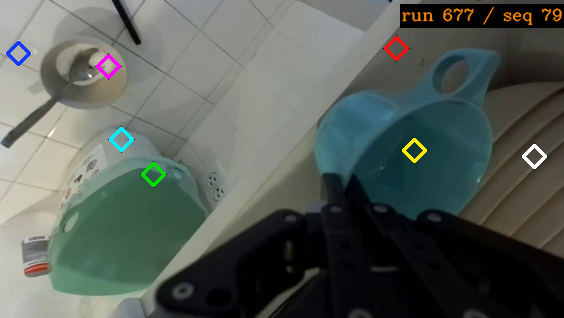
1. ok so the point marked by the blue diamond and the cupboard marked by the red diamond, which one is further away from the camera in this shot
Farther: the point marked by the blue diamond
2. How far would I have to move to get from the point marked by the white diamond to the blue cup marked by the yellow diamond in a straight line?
About 7.8 centimeters apart.
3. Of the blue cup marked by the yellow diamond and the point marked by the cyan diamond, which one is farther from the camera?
Probably the point marked by the cyan diamond.
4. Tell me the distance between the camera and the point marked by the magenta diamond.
Approximately 57.3 centimeters.
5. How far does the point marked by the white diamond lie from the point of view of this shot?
Estimated at 21.4 centimeters.
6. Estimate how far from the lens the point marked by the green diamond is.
It's roughly 54.3 centimeters from the lens.
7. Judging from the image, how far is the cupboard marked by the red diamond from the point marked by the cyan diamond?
About 59.2 centimeters apart.
